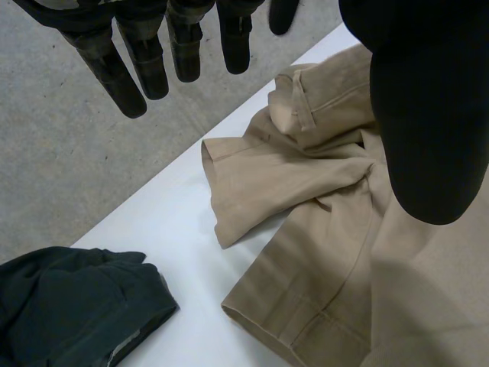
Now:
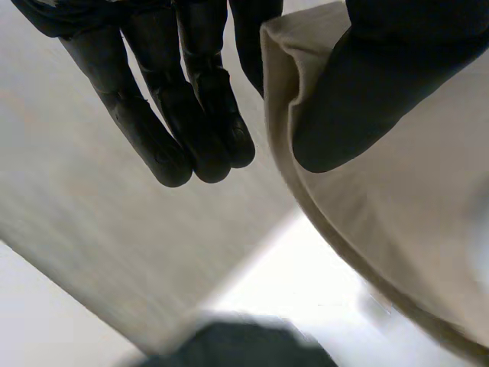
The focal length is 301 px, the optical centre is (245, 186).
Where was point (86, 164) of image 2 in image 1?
out of view
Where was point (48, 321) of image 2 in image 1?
out of view
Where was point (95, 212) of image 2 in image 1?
out of view
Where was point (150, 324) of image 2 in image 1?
hidden
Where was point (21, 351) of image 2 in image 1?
out of view
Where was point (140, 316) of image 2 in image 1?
hidden
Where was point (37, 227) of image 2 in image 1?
out of view
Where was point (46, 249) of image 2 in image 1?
out of view
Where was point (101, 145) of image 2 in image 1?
out of view
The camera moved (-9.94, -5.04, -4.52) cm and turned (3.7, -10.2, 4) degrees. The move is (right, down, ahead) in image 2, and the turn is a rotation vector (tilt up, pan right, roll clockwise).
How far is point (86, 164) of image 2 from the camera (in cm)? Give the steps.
In image 1: out of view, so can't triangulate
Depth by eye ~ 64.6 cm
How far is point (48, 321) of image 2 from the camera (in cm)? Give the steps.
In image 1: out of view, so can't triangulate
Depth by eye ~ 59.4 cm
